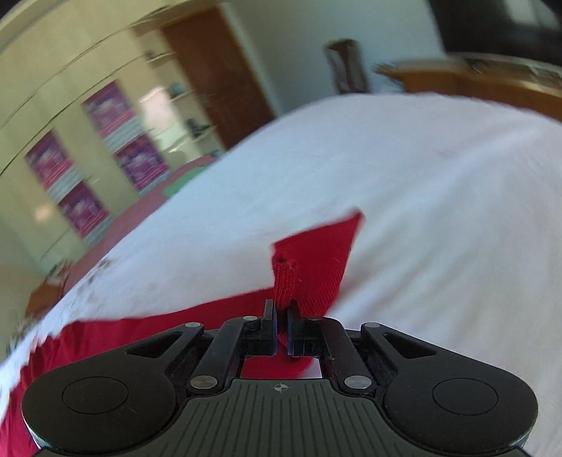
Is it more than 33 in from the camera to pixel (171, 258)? nope
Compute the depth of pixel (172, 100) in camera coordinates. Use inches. roughly 90 in
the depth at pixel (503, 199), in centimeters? roughly 18 cm
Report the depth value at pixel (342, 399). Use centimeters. roughly 5 cm
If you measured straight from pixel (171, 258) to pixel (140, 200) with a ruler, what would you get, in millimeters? roughly 1828 mm
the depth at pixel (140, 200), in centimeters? roughly 187 cm
